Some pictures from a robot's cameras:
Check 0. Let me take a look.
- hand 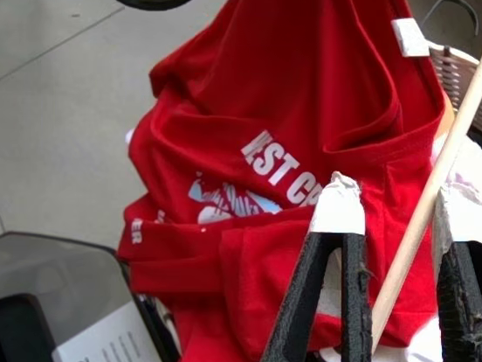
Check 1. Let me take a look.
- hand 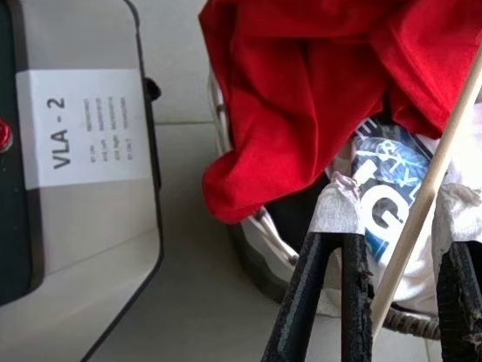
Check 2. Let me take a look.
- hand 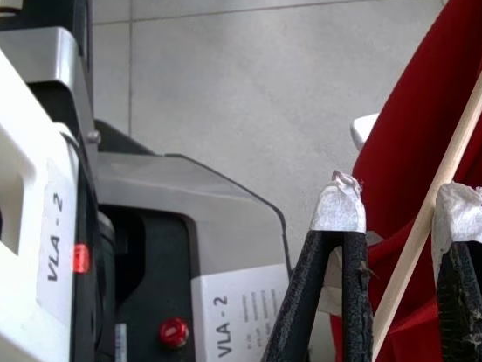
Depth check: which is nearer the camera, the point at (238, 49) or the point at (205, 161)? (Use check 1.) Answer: The point at (238, 49)
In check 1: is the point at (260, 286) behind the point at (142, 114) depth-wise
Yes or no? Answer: Yes
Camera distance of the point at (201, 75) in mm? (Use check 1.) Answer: 835 millimeters
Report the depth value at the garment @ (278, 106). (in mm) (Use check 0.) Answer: 450 millimeters
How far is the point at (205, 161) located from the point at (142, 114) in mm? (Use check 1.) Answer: 268 millimeters
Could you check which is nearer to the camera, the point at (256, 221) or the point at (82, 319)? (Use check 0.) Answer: The point at (256, 221)
